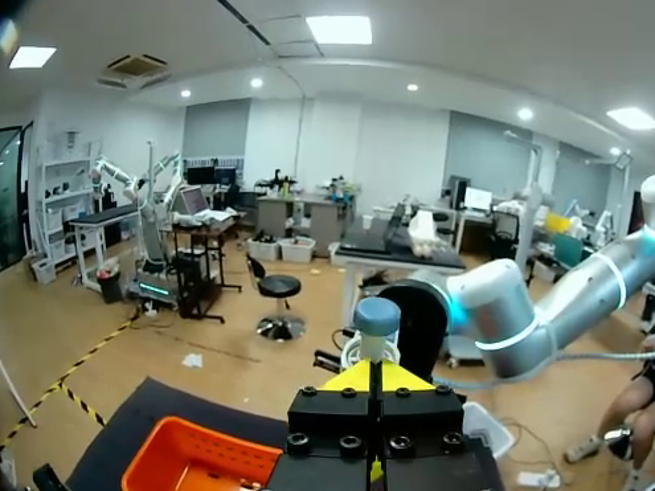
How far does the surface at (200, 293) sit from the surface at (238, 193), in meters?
approx. 2.63 m
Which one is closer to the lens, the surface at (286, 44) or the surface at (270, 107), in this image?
the surface at (286, 44)
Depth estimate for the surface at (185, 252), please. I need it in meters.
approx. 2.56 m
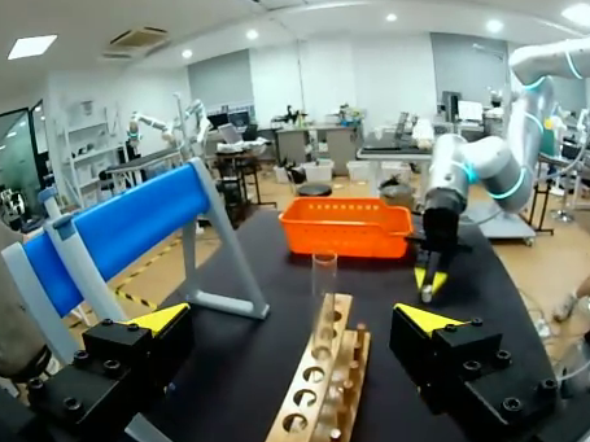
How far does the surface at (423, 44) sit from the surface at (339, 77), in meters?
approx. 1.82 m
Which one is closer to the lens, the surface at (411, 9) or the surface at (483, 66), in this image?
the surface at (411, 9)
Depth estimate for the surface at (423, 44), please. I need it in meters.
approx. 3.97 m
